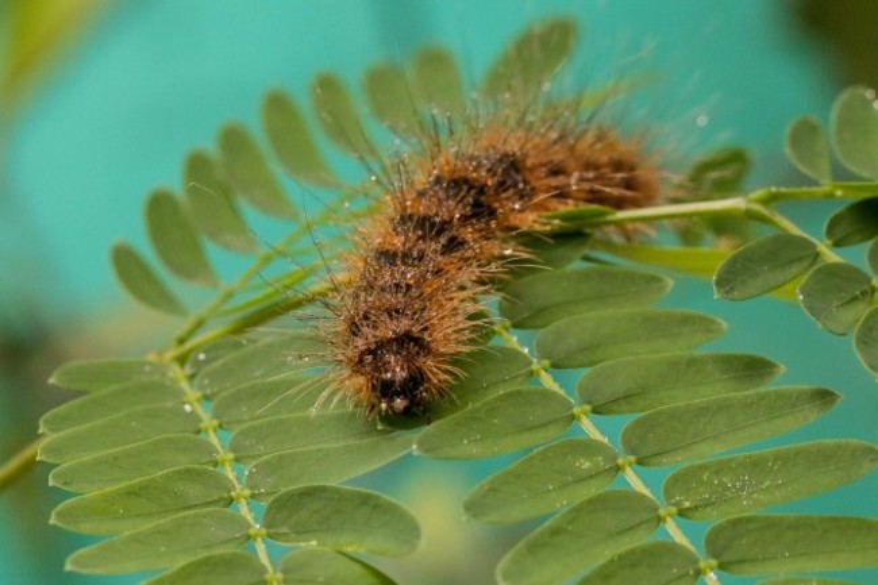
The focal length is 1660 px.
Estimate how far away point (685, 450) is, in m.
0.112
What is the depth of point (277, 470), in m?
0.113
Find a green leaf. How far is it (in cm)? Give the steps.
Position in the image: (721, 422)
Edges: (622, 443), (840, 397)
Size in the image = sqrt((840 - 622)^2 + (443 - 397)^2) = 223 px
Physical size: about 1.5 cm
Depth = focal length * physical size / size in the image = 1660 * 1.5 / 223 = 11.2 cm
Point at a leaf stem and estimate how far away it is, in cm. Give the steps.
Position in the image: (227, 468)
Edges: (173, 362), (276, 581)
Size in the image = sqrt((276 - 173)^2 + (581 - 362)^2) = 242 px
Physical size: about 1.7 cm
Depth = focal length * physical size / size in the image = 1660 * 1.7 / 242 = 11.7 cm
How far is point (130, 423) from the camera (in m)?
0.122
